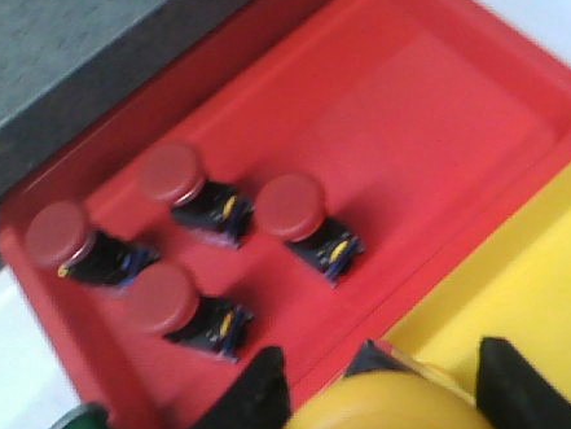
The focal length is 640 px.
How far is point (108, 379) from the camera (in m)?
0.365
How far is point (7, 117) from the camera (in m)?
0.371
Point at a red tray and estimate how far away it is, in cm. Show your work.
Pixel: (429, 117)
Edges: (66, 367), (503, 24)
Apparent size = √((503 − 66)² + (367 − 24)²) = 556 px
True size ≈ 32.8 cm
Depth = focal length × true size / apparent size = 640 × 32.8 / 556 = 37.8 cm
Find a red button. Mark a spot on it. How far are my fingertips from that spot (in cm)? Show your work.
Where the fingertips would meet: pixel (393, 393), depth ≈ 11.7 cm
Red button: pixel (291, 213), depth ≈ 32.0 cm
Ahead = object depth − fingertip depth = 32.0 − 11.7 = 20.3 cm
Right of the fingertips ≈ -4.6 cm
Down from the fingertips ≈ -3.5 cm
Total distance = √(ahead² + right² + down²) = √(20.3² + (-4.6)² + (-3.5)²) = 21.1 cm
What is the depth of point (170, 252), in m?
0.415
